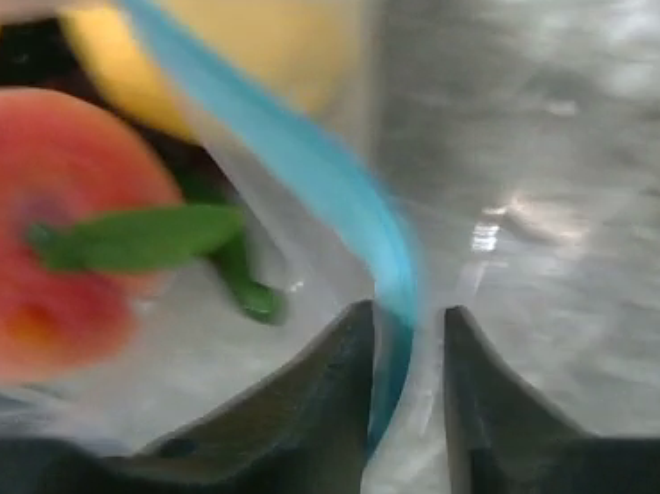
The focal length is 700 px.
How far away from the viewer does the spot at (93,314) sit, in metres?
0.184 m
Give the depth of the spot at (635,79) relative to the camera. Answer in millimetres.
213 mm
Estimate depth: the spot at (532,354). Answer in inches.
10.1 in
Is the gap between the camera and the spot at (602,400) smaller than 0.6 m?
yep
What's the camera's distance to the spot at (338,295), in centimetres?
29.3 cm
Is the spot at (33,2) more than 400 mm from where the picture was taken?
nope
